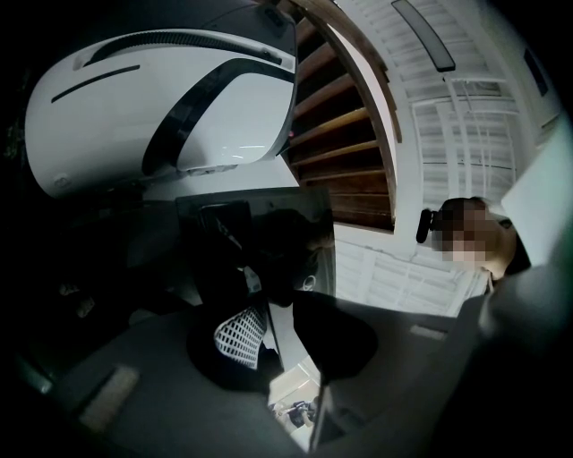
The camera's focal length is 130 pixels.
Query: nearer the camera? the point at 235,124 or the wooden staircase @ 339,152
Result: The point at 235,124 is in front.
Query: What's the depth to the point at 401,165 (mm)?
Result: Close to 1065 mm.
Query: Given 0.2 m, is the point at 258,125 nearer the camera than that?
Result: No
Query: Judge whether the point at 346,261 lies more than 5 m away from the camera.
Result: No
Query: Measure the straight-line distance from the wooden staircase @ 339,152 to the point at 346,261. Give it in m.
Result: About 1.886 m.
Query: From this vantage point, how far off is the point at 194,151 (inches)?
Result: Estimated at 11.7 in.
